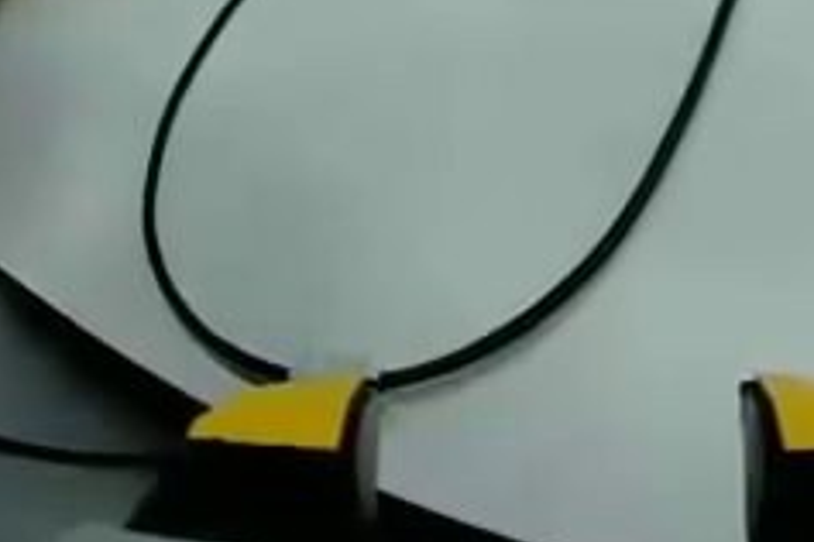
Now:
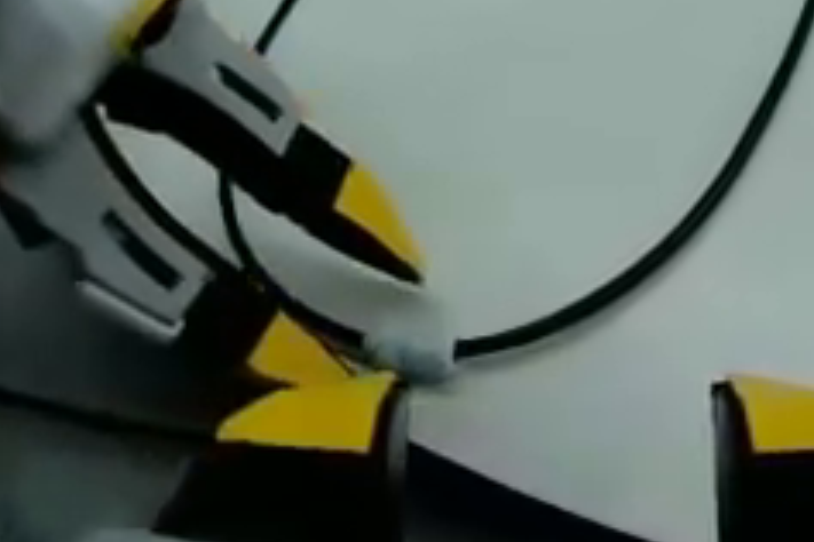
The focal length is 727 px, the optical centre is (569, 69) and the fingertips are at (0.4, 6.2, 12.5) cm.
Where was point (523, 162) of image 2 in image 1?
[437, 197]
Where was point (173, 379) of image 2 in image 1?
[115, 411]
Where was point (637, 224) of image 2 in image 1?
[551, 253]
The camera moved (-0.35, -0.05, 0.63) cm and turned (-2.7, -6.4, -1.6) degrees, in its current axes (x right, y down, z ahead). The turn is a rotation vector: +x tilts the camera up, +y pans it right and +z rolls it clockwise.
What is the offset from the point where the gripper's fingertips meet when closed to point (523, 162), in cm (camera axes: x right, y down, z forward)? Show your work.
Match in image 1: (437, 197)
Lens distortion: small
Without the rotation = (437, 197) rotated by (2.7, 6.4, 1.6) degrees = (517, 158)
Shift in x = 517 − 523 = -6 px, too small to triangulate
Estimated depth ≈ 28.5 cm
Right of the camera = (x − centre x) × depth / focal length = (523 − 569) × 28.5 / 727 = -1.8 cm
Down from the camera = (y − centre y) × depth / focal length = (162 − 69) × 28.5 / 727 = 3.6 cm
From the fingertips = (right, down, depth) − fingertips = (-1.8, 3.6, 28.5) − (0.4, 6.2, 12.5) = (-2.2, -2.6, 16.0) cm
Would the fingertips close on that exact spot? no
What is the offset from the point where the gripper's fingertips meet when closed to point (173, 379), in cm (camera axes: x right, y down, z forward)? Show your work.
Match in image 1: (115, 411)
Lens distortion: too large to triangulate
Estimated depth ≈ 23.9 cm
Right of the camera ≈ -15.8 cm
Down from the camera ≈ 12.3 cm
From the fingertips = (right, down, depth) − fingertips = (-15.8, 12.3, 23.9) − (0.4, 6.2, 12.5) = (-16.2, 6.1, 11.4) cm
Would the fingertips close on that exact spot? no
